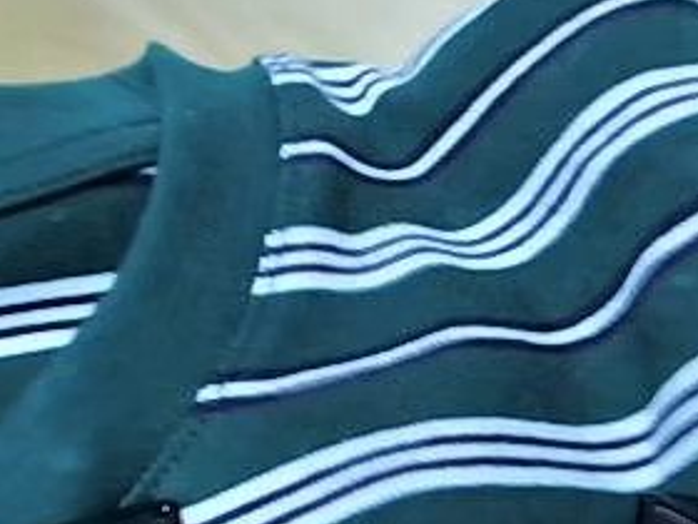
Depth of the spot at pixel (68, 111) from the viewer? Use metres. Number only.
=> 0.140
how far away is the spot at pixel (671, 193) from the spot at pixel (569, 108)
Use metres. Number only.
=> 0.025
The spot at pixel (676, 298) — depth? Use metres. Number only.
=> 0.102
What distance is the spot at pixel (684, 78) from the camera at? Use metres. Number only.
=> 0.121
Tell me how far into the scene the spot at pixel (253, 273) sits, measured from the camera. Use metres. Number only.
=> 0.123
